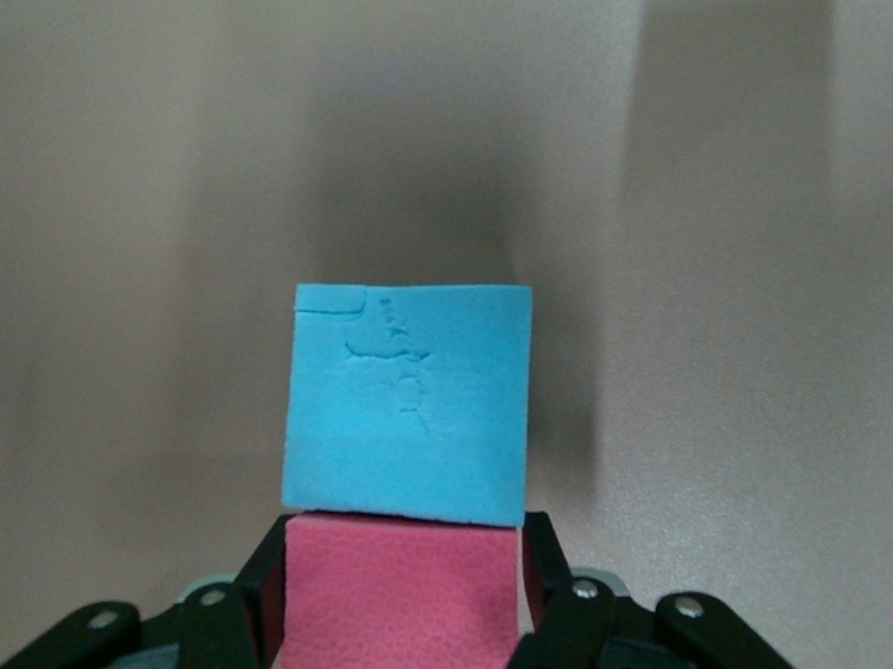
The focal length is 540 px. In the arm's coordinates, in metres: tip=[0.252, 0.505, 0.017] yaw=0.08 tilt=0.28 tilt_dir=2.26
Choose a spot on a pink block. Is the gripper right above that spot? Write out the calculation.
Pink block: at (385, 593)
Spot straight below the gripper: (414, 533)
Gap right in the image: about 0.002 m
Gap up in the image: about -0.005 m
Image right, in the arm's axes = (cos(yaw), sin(yaw)) = (cos(0.08), sin(0.08)) = (0.997, 0.080)
Image up, in the arm's axes = (-sin(yaw), cos(yaw)) = (-0.080, 0.997)
Move = gap right * image right + gap up * image up = 0.002 * (0.997, 0.080) + (-0.005) * (-0.080, 0.997) = (0.002, -0.005) m
Goal = tip + move = (0.252, 0.505) + (0.002, -0.005) = (0.254, 0.500) m
Length of the move = sqrt(0.002^2 + (-0.005)^2) = 0.005 m
Lined up (within 0.02 m)? 0.005 < 0.02, so yes
